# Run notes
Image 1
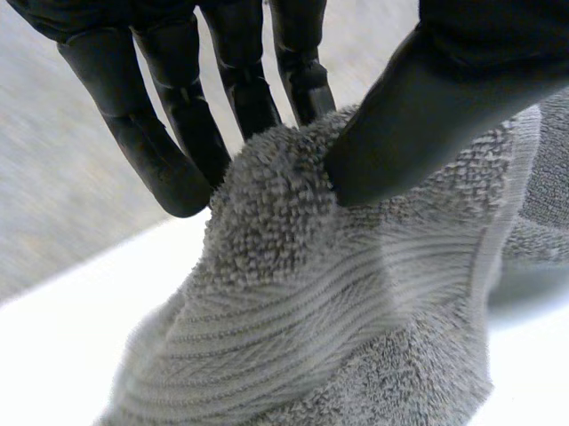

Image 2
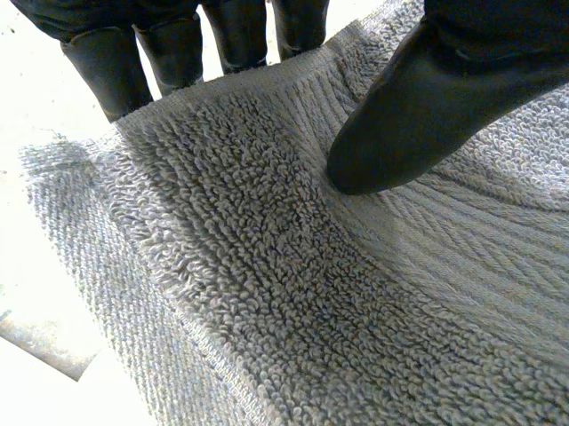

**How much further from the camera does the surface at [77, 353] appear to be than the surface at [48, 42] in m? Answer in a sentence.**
From the viewpoint, the surface at [77, 353] is farther than the surface at [48, 42] by approximately 0.073 metres.

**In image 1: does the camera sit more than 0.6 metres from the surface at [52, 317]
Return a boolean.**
False

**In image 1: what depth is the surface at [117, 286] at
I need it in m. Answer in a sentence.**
Relative to the camera, the surface at [117, 286] sits at a depth of 0.441 metres.

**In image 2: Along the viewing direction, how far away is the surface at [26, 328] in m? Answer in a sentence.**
Seen from the camera, the surface at [26, 328] lies at a depth of 0.503 metres.

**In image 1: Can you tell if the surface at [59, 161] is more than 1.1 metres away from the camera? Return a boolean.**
False

